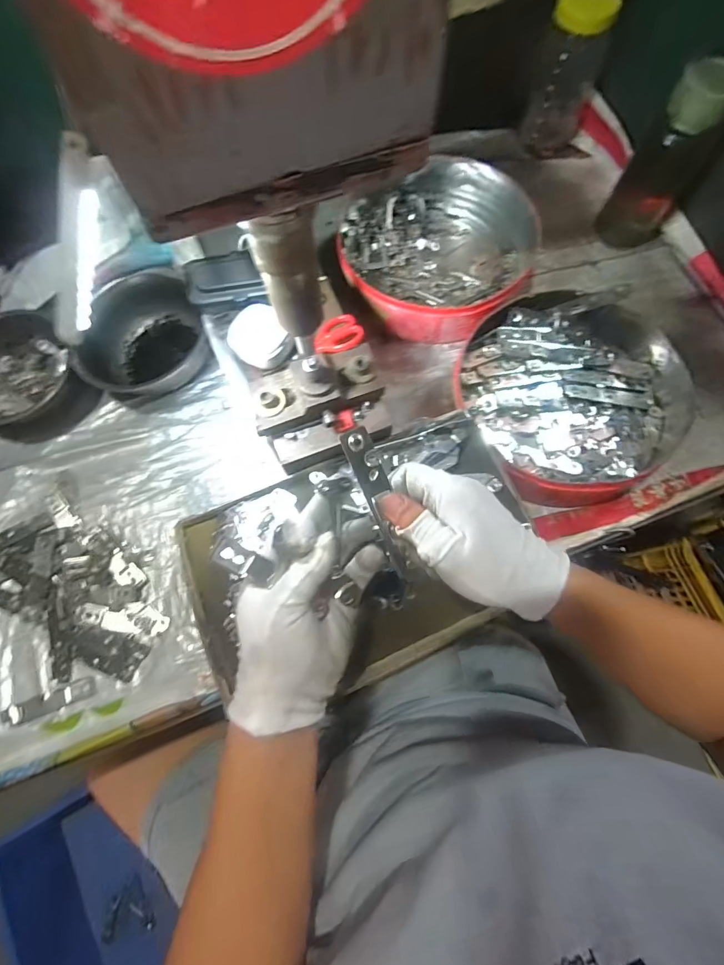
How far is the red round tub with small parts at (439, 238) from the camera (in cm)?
54.1
